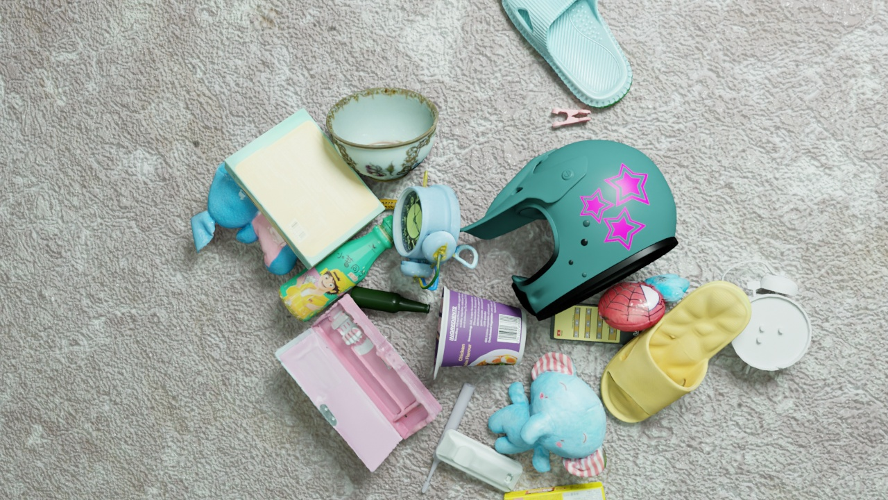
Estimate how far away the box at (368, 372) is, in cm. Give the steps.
Opposite edges: (312, 324), (406, 438)
Physical size: about 22.0 cm
Size in pixels = sqrt((406 - 312)^2 + (438 - 324)^2) = 148 px
Focal length: about 640 px
Depth = focal length * physical size / size in pixels = 640 * 22.0 / 148 = 95.1 cm
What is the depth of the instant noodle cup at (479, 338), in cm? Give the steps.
Opposite edges: (438, 332), (526, 332)
Physical size: about 13.0 cm
Size in pixels = 526 - 438 = 88 px
Depth = focal length * physical size / size in pixels = 640 * 13.0 / 88 = 94.5 cm
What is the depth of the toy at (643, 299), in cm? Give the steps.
Opposite edges: (597, 306), (688, 287)
Physical size: about 13.1 cm
Size in pixels = sqrt((688 - 597)^2 + (306 - 287)^2) = 93 px
Depth = focal length * physical size / size in pixels = 640 * 13.1 / 93 = 90.2 cm
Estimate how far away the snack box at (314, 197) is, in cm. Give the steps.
Opposite edges: (262, 134), (347, 240)
Physical size: about 19.9 cm
Size in pixels = sqrt((347 - 262)^2 + (240 - 134)^2) = 136 px
Depth = focal length * physical size / size in pixels = 640 * 19.9 / 136 = 93.6 cm
